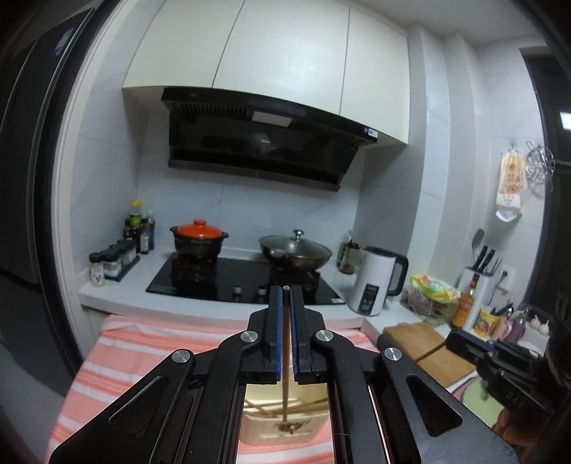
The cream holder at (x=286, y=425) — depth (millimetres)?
Close to 256 millimetres.
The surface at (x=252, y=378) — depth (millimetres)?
Close to 65 millimetres.
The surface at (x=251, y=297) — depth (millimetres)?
Close to 769 millimetres.
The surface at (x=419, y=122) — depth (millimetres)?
Close to 771 millimetres.
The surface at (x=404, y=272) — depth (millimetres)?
Close to 731 millimetres.
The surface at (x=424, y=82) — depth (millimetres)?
Close to 691 millimetres.
